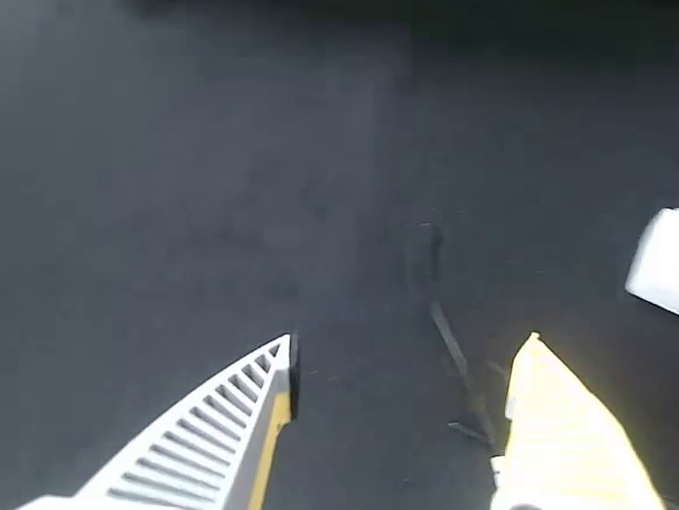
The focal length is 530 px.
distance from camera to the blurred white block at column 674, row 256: 27.5 centimeters
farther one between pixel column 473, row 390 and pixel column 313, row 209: pixel column 313, row 209
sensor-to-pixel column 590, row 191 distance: 31.2 centimeters
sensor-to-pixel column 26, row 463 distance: 26.9 centimeters
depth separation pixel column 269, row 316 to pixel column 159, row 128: 5.4 centimeters
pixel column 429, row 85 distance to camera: 34.7 centimeters
